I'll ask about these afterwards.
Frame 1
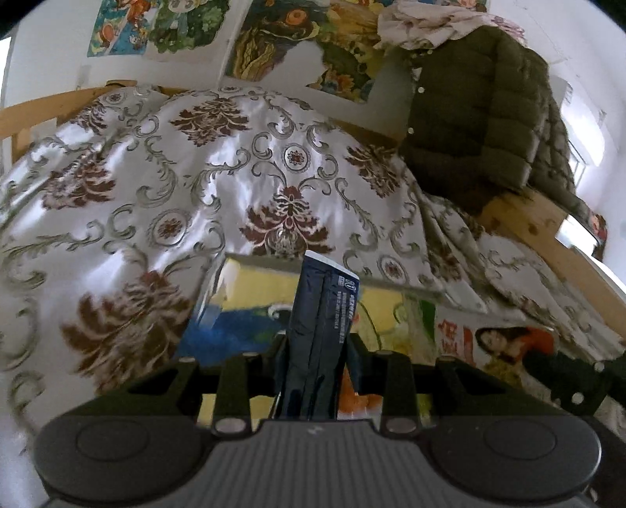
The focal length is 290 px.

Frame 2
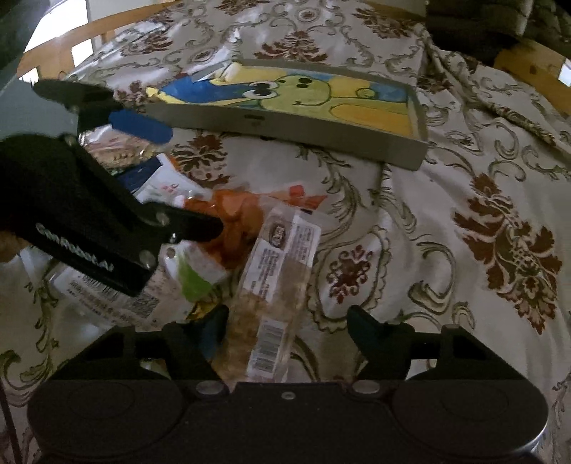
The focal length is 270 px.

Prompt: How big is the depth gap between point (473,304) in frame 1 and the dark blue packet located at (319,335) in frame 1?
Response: 12.1 inches

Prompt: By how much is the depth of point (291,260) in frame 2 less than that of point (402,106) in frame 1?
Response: 32.4 inches

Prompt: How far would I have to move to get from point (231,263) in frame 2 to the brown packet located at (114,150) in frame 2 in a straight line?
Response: 6.9 inches

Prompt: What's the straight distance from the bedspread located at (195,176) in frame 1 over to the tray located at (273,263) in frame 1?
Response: 8.1 inches

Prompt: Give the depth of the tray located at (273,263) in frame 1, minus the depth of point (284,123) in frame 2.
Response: 5.4 inches

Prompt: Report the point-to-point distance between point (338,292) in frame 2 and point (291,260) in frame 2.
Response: 1.7 inches

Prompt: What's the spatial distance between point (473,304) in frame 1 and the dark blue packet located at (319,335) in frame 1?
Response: 16.2 inches

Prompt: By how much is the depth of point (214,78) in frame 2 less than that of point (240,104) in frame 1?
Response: 6.2 inches

